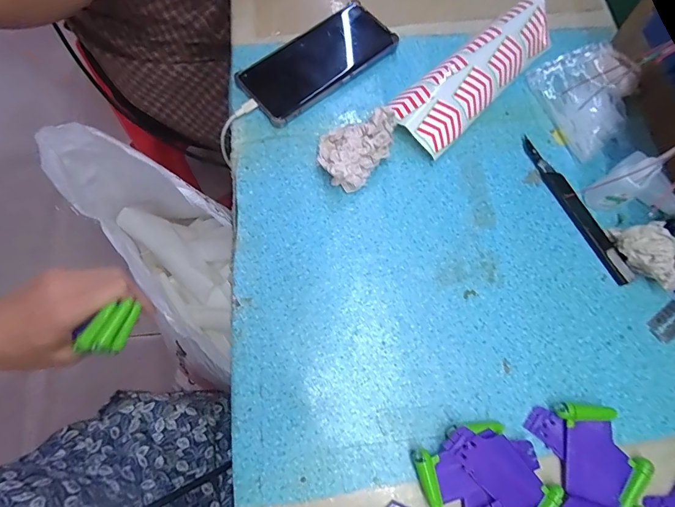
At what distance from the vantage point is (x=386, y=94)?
0.41 m

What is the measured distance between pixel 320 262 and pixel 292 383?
107 millimetres

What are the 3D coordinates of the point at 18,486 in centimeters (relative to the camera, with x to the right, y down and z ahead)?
(-23.8, 17.3, 28.1)

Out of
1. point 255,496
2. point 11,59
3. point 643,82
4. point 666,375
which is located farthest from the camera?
point 11,59

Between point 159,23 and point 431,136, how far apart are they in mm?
375

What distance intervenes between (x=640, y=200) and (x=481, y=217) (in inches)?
5.83

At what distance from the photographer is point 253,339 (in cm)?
32.1

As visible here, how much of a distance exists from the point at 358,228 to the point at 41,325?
0.879ft

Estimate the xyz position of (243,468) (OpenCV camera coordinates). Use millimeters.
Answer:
(-72, 164, 289)

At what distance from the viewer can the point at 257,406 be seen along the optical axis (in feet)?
0.99

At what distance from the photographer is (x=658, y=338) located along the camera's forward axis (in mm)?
326

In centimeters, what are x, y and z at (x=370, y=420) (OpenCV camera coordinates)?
(2.6, 13.3, 30.3)

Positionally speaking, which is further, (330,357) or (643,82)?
(643,82)

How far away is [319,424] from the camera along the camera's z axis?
0.30 metres

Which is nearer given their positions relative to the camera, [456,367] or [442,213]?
[456,367]

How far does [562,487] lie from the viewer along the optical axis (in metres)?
0.28

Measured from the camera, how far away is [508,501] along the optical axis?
0.915ft

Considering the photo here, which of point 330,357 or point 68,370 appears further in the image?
point 68,370

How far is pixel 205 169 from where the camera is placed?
905 mm

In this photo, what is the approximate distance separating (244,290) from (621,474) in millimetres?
329

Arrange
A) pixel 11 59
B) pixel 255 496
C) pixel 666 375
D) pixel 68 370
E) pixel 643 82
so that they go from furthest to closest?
pixel 11 59, pixel 68 370, pixel 643 82, pixel 666 375, pixel 255 496

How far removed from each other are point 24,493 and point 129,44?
1.614 feet

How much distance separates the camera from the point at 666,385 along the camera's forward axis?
1.027 ft
